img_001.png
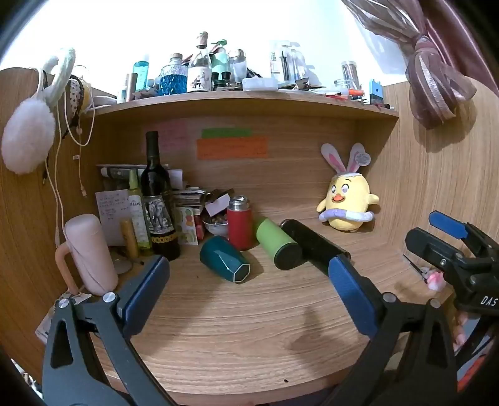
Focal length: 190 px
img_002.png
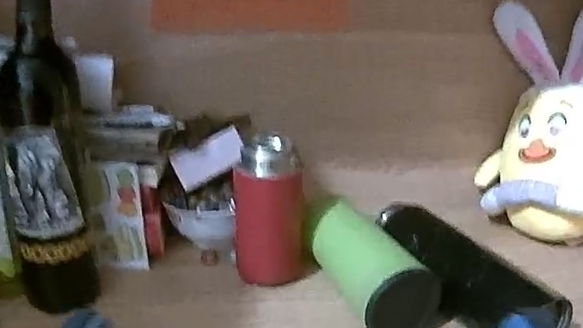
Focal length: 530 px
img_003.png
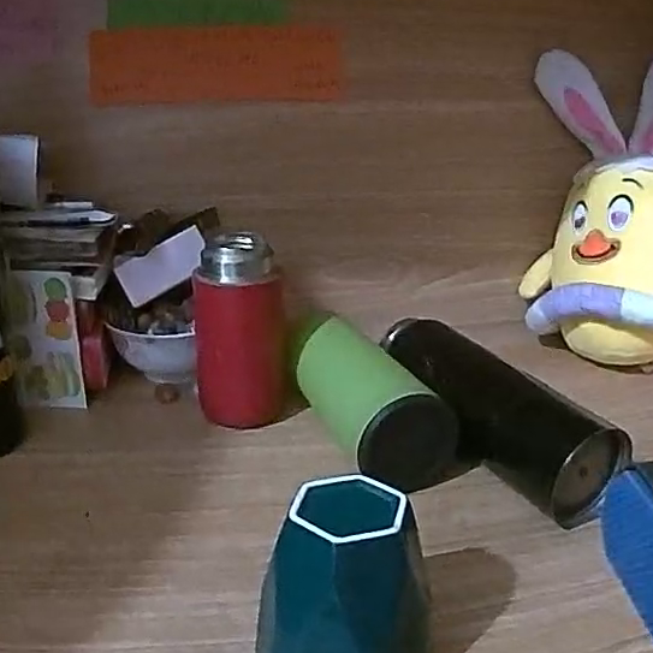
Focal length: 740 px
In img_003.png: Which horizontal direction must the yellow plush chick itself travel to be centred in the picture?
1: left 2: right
1
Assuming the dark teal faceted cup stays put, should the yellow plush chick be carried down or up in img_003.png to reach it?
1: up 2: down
2
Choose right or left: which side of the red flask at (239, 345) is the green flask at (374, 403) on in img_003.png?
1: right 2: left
1
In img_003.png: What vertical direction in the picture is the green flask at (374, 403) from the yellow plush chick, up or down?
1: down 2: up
1
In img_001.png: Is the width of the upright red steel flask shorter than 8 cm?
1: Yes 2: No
1
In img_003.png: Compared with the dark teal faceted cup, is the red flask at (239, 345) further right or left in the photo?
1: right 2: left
2
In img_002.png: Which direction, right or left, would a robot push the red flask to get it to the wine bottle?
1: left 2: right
1
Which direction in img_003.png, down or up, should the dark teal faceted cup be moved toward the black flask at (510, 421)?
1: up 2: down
1
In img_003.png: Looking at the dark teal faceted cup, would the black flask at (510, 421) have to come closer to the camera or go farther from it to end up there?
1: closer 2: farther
1
